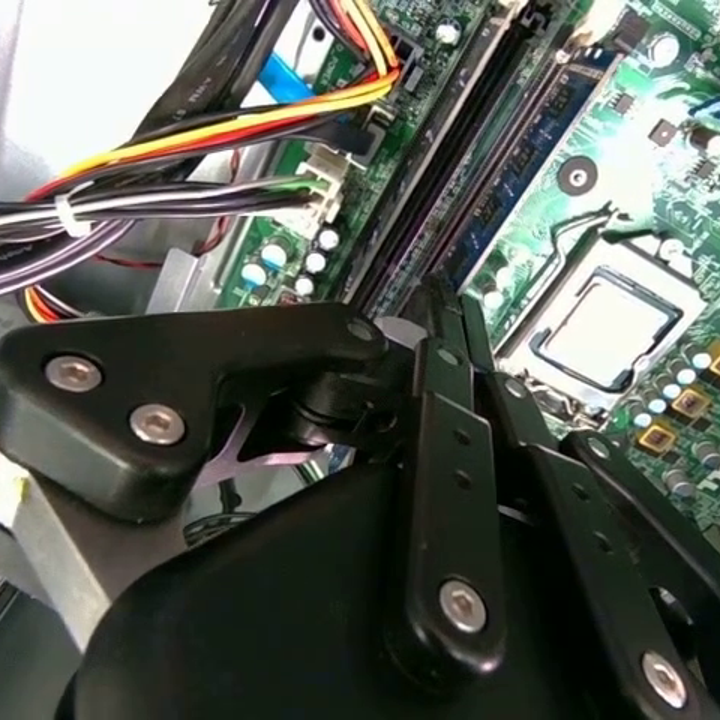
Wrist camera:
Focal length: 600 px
(1) Could you tell me the width of the processor socket?
Solution: 54 mm
(2) What's the camera's distance to the processor socket?
Solution: 197 mm
